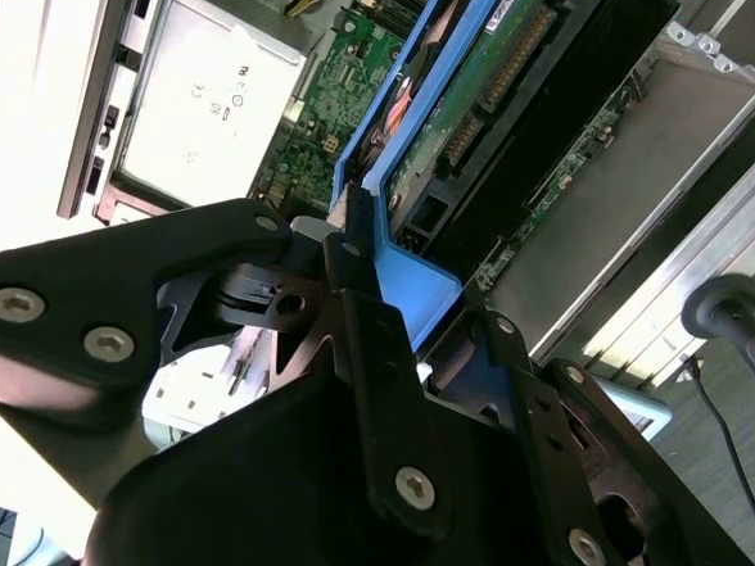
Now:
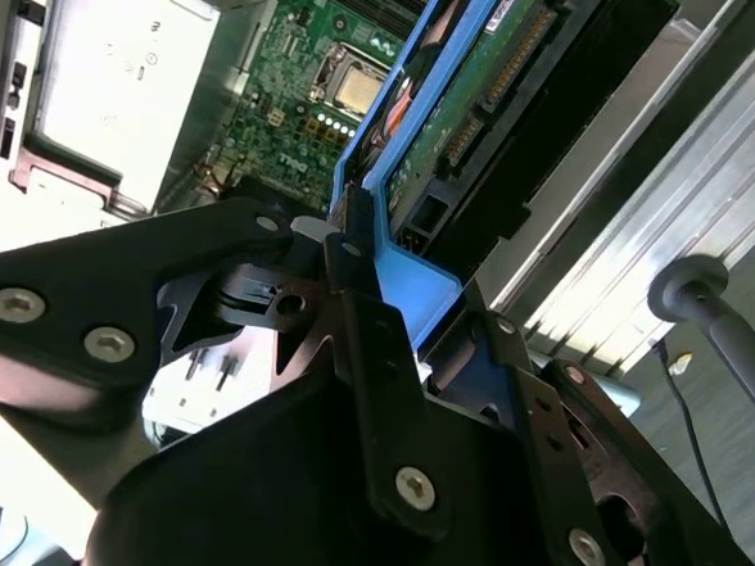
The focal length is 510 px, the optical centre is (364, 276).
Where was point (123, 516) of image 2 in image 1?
on the gripper
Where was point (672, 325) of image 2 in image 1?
[704, 341]
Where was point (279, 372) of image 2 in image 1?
on the gripper
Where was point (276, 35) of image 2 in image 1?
[334, 65]
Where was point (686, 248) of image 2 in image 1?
[721, 267]
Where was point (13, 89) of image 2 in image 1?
[105, 129]
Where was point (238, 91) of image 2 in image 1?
[293, 118]
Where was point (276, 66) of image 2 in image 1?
[332, 94]
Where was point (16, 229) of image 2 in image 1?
hidden
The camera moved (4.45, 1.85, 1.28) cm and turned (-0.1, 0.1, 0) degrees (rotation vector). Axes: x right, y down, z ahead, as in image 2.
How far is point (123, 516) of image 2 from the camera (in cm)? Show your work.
In image 1: it moves with the camera, so can't triangulate
Depth by eye ≈ 5.3 cm
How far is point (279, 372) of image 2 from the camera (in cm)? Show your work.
In image 1: it moves with the camera, so can't triangulate
Depth by eye ≈ 10.6 cm
